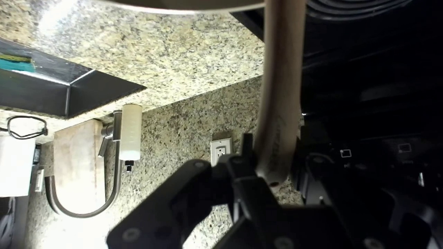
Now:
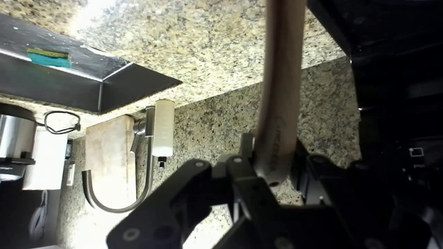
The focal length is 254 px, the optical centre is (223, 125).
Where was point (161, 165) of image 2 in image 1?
[128, 169]
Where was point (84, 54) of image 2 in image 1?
[48, 58]
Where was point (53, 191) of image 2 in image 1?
[21, 198]
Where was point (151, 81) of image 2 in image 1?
[115, 86]
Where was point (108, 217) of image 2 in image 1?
[78, 223]
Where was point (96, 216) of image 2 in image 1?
[65, 222]
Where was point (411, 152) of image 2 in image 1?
[341, 153]
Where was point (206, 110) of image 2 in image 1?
[173, 114]
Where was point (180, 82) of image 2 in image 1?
[145, 87]
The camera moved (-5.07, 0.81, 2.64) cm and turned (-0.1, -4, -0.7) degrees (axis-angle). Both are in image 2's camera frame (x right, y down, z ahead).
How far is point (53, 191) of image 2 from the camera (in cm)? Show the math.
Match in image 1: (21, 198)
Lens distortion: small
With the camera's turn undone = (21, 198) rotated by (0.1, 4, 0.7) degrees = (48, 192)
Parallax in x = 48 − 53 = -5 px, too small to triangulate
Depth by eye ≈ 157.9 cm
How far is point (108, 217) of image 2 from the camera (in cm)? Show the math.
Match in image 1: (78, 223)
Lens distortion: small
With the camera's turn undone = (78, 223) rotated by (0.1, 4, 0.7) degrees = (100, 217)
Parallax in x = 100 − 108 = -8 px, too small to triangulate
Depth by eye ≈ 107.8 cm
